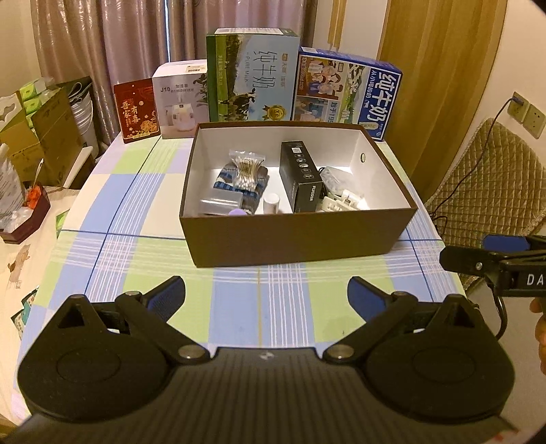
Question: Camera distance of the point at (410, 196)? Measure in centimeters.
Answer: The range from the camera to the point at (410, 196) is 35.0 centimeters.

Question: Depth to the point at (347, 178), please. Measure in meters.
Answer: From where the picture was taken, the point at (347, 178) is about 0.547 meters away.

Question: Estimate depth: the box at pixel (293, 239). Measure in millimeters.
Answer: The camera is separated from the box at pixel (293, 239) by 349 millimeters.

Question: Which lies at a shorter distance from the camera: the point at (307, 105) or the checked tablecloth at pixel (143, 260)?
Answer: From the camera's viewpoint, the closer of the point at (307, 105) and the checked tablecloth at pixel (143, 260) is the checked tablecloth at pixel (143, 260).

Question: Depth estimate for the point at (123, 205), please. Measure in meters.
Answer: The estimated depth of the point at (123, 205) from the camera is 0.457 meters.

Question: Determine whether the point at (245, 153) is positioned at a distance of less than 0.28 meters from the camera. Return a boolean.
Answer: False

